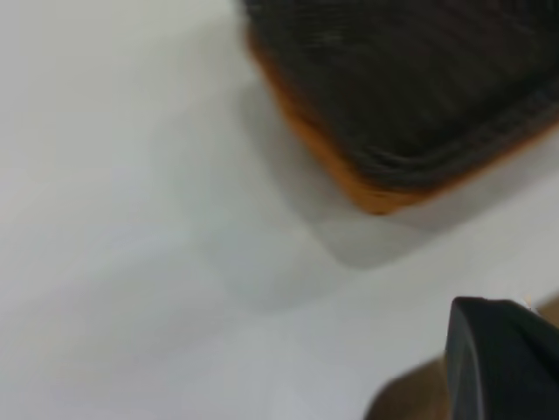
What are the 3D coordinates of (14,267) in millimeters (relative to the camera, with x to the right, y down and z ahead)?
(-205, 38, 408)

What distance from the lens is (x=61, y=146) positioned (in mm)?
460

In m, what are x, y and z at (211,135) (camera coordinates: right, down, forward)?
(-0.065, -0.072, 0.471)

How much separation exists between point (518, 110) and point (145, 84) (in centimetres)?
31.6

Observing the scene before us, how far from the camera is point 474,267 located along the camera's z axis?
425mm

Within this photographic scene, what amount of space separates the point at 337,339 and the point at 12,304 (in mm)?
239

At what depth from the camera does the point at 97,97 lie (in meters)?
0.483

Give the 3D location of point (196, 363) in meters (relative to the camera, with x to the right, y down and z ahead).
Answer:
(-0.063, 0.105, 0.382)

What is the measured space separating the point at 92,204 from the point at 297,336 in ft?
0.645

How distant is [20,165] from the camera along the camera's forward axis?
1.475 feet

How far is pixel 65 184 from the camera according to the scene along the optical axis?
44.3 cm

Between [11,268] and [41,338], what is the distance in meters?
0.062

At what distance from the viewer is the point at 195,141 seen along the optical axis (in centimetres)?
46.7

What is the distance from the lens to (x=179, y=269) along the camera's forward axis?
0.413 meters

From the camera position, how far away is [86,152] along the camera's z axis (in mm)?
458

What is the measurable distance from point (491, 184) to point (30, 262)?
37.8 cm

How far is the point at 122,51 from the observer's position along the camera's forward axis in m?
0.508

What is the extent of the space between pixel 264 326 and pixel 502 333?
11.85 inches
